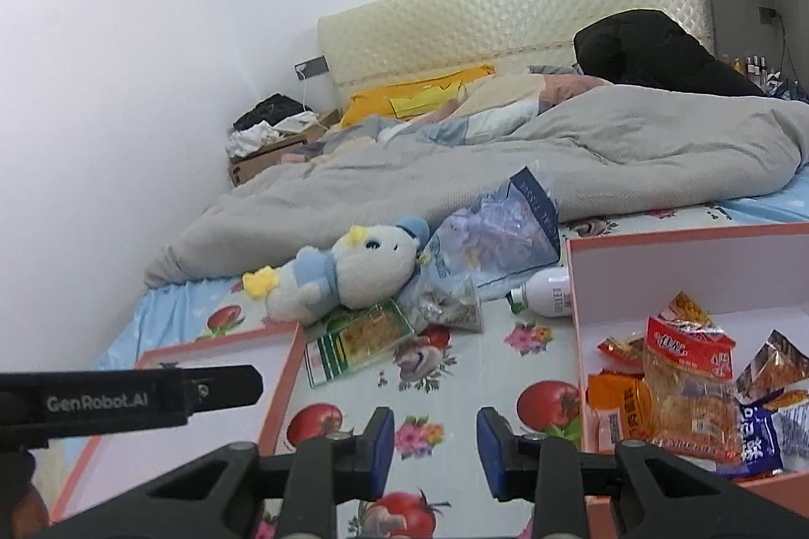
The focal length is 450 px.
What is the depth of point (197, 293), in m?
0.825
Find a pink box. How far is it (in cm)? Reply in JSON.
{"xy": [803, 282], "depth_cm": 39.6}
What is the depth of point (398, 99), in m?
1.618
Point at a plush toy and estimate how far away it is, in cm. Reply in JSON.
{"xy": [367, 266], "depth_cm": 58.5}
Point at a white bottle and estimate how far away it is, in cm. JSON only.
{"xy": [546, 293], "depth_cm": 50.5}
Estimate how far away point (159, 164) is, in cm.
138.1
